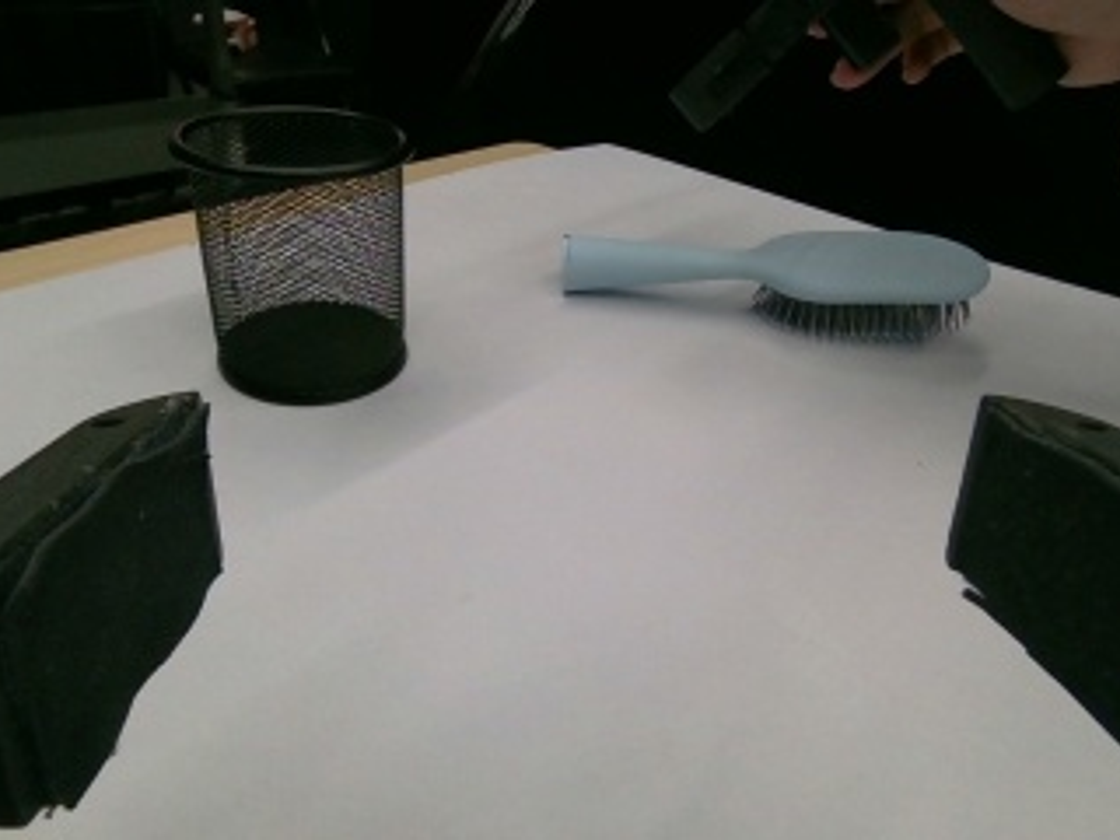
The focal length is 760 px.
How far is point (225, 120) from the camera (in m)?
0.305
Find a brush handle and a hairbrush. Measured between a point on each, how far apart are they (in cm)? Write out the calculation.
Brush handle: pixel (610, 264), depth ≈ 40.4 cm
Hairbrush: pixel (859, 285), depth ≈ 38.0 cm
Gap across the image ≈ 12.3 cm
Depth gap = 40.4 - 38.0 = 2.4 cm
Total distance = √(gap across the image² + depth gap²) = √(12.3² + 2.4²) = 12.5 cm
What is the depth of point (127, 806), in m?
0.176
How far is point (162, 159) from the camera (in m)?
1.620
